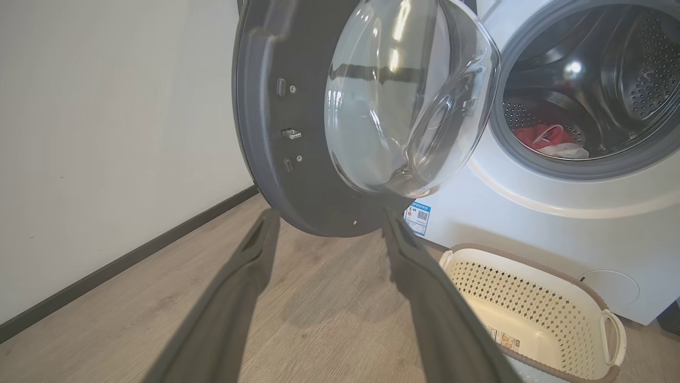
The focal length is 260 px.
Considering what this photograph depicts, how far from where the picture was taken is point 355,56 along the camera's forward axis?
292 mm

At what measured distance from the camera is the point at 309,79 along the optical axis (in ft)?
0.90

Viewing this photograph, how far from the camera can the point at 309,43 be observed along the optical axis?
25.6 centimetres

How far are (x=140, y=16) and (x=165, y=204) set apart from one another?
1.878 feet

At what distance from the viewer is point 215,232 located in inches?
37.75

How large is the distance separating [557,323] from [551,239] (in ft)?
0.58

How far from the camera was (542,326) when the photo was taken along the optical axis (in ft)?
1.81

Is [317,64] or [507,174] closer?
[317,64]

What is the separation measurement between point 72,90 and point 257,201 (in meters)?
0.68

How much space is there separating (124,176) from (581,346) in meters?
1.20

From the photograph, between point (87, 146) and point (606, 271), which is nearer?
point (606, 271)

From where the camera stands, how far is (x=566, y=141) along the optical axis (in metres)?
0.57

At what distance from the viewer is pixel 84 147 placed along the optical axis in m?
0.69

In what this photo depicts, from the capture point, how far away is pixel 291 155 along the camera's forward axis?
29.5 centimetres

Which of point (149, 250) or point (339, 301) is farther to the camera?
point (149, 250)

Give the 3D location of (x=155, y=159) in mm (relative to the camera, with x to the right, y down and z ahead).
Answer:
(-590, -77, 828)

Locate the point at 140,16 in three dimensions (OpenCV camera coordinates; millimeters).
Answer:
(-533, -449, 673)
